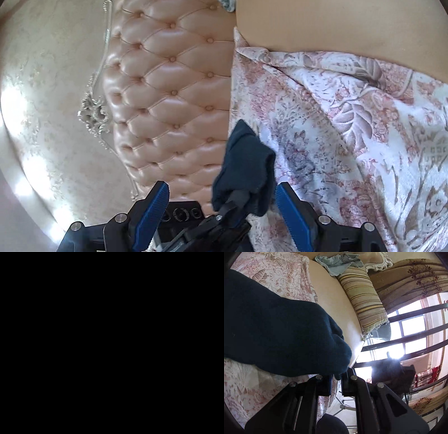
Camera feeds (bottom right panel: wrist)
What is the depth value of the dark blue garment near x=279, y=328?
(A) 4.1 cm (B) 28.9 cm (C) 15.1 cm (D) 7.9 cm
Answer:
D
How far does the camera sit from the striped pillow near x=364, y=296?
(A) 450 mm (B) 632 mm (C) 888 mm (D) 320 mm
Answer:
A
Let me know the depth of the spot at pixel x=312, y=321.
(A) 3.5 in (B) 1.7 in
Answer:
A
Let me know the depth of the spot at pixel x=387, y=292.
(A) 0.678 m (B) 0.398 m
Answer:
A
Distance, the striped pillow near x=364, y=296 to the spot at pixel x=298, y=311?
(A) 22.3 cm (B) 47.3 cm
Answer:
B
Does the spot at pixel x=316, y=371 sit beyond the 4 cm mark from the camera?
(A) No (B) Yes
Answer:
B
